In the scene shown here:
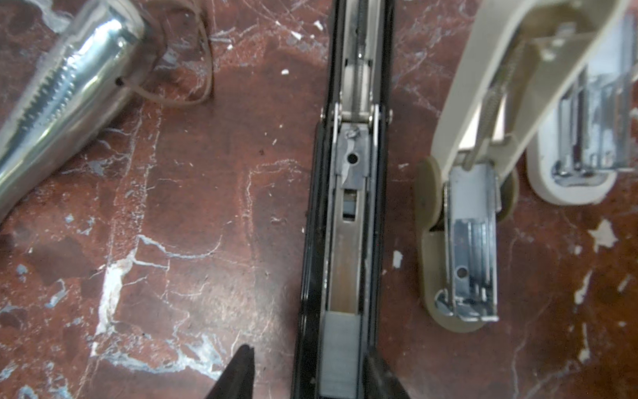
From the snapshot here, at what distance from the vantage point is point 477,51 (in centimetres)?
6.9

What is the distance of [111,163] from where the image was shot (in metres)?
0.130

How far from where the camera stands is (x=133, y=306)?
12.5cm

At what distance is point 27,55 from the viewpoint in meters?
0.137

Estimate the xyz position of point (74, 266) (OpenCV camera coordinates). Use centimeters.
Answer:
(-12.8, 3.3, 12.8)

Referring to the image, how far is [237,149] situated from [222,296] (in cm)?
6.7

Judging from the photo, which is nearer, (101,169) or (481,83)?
(481,83)

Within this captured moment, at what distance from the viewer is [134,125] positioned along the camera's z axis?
13.1 cm

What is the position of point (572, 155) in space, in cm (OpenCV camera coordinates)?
(9.5, -1.5, 10.5)

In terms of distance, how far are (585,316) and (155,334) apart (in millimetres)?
191

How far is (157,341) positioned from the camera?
0.405 ft

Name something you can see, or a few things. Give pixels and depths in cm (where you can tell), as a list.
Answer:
- beige stapler [462, 214]: 9.8 cm
- black stapler [358, 93]: 10.0 cm
- thin rubber band [185, 52]

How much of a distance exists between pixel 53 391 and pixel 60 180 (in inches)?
4.05

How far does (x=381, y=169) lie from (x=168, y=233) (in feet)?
0.343

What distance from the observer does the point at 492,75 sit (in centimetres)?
6.7

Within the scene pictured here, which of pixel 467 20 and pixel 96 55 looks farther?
pixel 467 20

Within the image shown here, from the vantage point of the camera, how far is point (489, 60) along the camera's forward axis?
64mm

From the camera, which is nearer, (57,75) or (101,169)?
(57,75)
